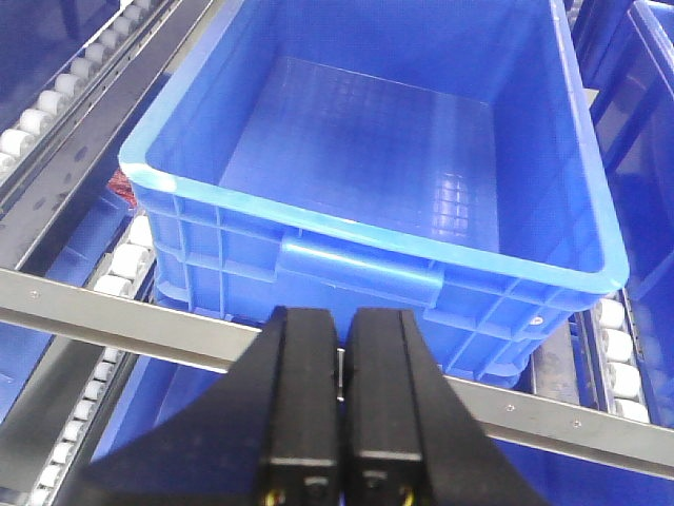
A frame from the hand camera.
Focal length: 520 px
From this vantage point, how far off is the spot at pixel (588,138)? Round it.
about 16 in
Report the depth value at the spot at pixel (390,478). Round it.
about 3 in
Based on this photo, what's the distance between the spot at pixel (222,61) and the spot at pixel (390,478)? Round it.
about 16 in
